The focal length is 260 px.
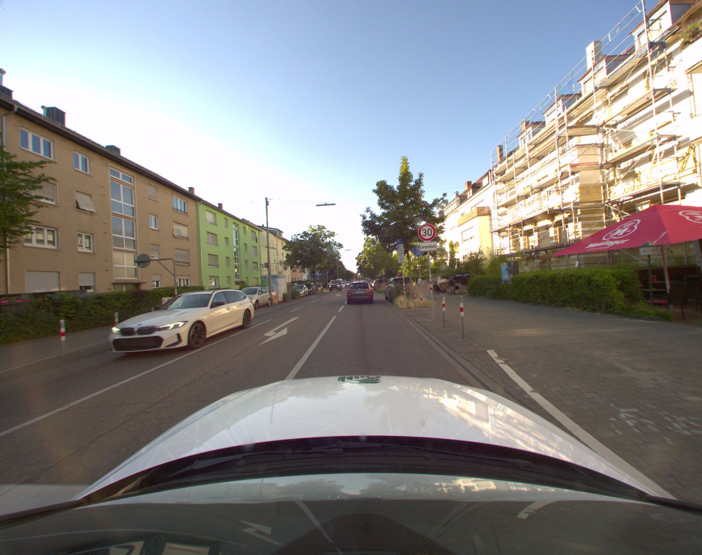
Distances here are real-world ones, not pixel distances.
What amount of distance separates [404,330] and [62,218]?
22.8 m

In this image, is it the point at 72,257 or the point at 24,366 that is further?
the point at 72,257

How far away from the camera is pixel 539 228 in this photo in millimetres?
18443

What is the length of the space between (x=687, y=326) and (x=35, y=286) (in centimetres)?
2738

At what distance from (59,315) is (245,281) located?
3271 cm

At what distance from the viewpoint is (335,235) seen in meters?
42.7

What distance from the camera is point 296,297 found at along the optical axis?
92.1 ft

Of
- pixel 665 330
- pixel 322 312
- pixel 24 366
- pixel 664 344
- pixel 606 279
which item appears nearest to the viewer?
pixel 664 344

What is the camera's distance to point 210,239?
33565 millimetres

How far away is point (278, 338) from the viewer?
7.03 m

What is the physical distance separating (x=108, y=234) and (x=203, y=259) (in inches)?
457

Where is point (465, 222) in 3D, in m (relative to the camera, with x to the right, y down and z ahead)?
(12.91, -6.20, 31.02)

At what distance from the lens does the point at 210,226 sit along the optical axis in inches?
1307

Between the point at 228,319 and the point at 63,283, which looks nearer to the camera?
the point at 228,319

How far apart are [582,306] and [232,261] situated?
129ft

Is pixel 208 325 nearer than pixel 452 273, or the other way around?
pixel 208 325

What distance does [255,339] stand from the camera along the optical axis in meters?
6.94

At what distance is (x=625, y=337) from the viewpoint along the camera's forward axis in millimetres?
5144

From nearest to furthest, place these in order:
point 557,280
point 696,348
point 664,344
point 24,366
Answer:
point 696,348 → point 664,344 → point 24,366 → point 557,280

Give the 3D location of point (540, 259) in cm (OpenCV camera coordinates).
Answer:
(1298, -115, 1841)

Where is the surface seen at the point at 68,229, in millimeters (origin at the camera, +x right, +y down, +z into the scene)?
(-18761, -2972, 17170)

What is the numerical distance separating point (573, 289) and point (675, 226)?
8.78 ft

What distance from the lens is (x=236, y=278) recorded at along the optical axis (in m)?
40.1
